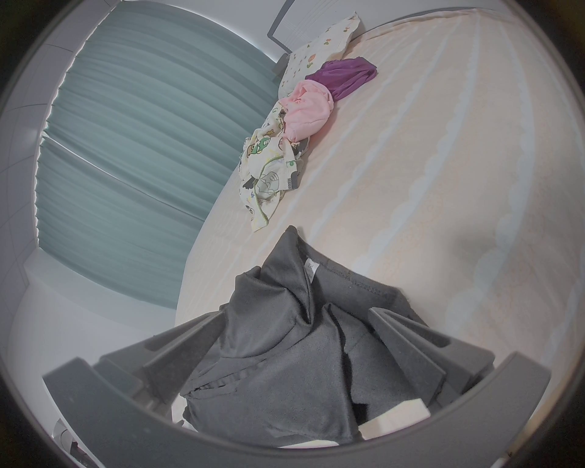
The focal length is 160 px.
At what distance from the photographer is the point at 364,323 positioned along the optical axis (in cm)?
10.5

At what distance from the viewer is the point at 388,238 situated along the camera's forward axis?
0.386 ft

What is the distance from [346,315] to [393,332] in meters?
0.06

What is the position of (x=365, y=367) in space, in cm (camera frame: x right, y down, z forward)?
(5.2, 9.5, 8.5)

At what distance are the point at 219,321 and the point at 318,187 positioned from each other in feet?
0.65

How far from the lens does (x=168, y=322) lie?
170.3cm

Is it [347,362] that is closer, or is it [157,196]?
[347,362]

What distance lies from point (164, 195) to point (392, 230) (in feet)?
5.74

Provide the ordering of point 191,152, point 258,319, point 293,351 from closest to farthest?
point 293,351
point 258,319
point 191,152

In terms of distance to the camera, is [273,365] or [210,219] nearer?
[273,365]

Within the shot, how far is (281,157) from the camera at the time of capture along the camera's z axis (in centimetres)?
24.9

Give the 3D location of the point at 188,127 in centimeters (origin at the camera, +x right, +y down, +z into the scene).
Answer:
(-89.1, -91.7, 104.7)

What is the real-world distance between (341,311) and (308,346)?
4.6cm

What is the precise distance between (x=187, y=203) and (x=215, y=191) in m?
0.32

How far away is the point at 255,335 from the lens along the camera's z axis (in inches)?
7.04

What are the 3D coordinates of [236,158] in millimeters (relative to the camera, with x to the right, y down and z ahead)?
(-520, -701, 1351)

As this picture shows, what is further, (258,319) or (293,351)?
(258,319)

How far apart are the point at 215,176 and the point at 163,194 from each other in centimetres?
54.3

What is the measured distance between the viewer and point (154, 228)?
133.3cm

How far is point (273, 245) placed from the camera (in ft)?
0.80

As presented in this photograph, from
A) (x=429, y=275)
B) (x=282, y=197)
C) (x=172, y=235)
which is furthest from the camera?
(x=172, y=235)

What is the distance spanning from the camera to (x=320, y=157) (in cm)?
24.6

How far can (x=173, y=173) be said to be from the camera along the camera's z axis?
117.7cm
